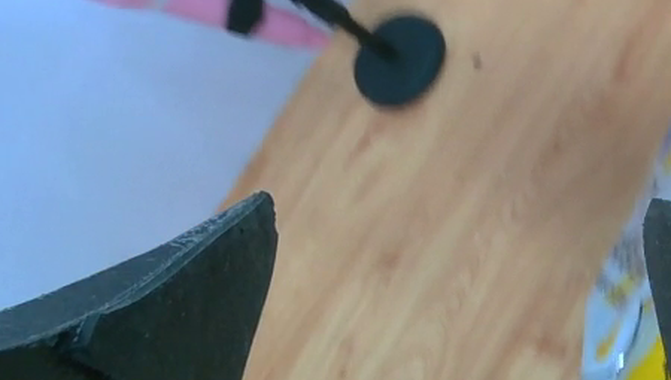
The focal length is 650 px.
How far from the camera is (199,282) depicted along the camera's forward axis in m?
0.11

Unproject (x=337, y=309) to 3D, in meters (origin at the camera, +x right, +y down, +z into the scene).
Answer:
(0.005, 0.118, 0.665)

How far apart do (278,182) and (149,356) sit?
2.172 feet

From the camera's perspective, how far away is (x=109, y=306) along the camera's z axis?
91 mm

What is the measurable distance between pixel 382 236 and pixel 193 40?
0.27m

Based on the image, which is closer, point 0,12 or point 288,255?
point 0,12

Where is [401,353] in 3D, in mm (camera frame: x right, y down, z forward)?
(63, 151, 609)

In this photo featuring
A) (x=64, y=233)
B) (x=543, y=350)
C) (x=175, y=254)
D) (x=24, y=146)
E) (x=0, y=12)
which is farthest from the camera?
(x=64, y=233)

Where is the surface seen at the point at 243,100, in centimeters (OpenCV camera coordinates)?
(-9.9, -10.1, 75.0)

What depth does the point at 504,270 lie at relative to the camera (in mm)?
563

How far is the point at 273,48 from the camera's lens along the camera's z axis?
0.73m

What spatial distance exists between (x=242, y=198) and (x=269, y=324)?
6.06 inches

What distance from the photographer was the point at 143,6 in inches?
19.23

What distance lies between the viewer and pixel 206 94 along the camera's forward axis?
0.72 m

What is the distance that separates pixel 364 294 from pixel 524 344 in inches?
6.84

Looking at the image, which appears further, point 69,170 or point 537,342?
point 69,170

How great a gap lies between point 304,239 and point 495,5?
318mm

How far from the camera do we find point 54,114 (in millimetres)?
636

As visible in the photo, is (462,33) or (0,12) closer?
(0,12)

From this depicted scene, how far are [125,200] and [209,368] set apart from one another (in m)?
0.64

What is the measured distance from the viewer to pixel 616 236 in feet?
1.66

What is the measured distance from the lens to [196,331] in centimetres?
11.3

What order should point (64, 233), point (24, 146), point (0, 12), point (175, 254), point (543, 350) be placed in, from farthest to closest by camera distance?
point (64, 233) → point (24, 146) → point (0, 12) → point (543, 350) → point (175, 254)
